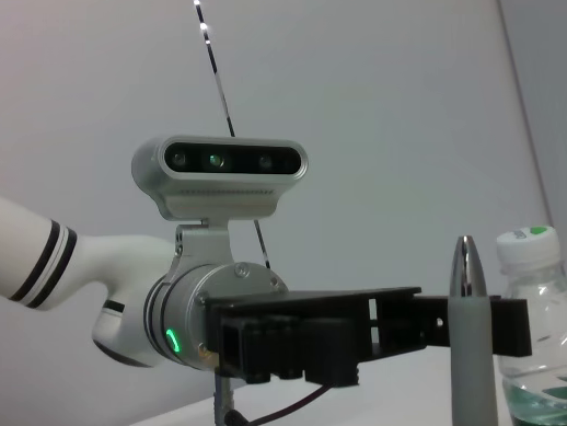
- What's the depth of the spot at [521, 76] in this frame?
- 79.3 cm
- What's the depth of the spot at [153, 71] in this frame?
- 75.6 cm
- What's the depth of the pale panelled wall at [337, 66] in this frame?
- 78.9 cm
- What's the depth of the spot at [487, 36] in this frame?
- 80.1 cm
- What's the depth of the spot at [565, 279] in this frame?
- 35.7 cm
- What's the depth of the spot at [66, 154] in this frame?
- 74.4 cm
